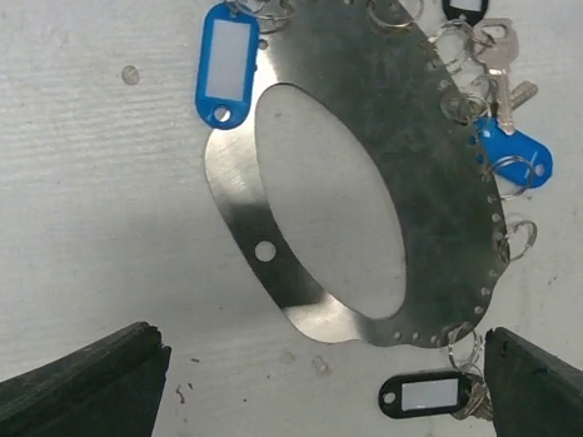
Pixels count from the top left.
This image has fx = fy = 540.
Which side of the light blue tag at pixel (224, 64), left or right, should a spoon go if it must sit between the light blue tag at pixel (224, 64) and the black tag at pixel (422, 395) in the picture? Right.
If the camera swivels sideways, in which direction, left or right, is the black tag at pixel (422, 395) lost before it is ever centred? Left.
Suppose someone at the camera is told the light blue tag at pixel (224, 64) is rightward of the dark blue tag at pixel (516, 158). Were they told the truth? No.
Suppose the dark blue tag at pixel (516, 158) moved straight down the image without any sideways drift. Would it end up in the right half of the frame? Yes.
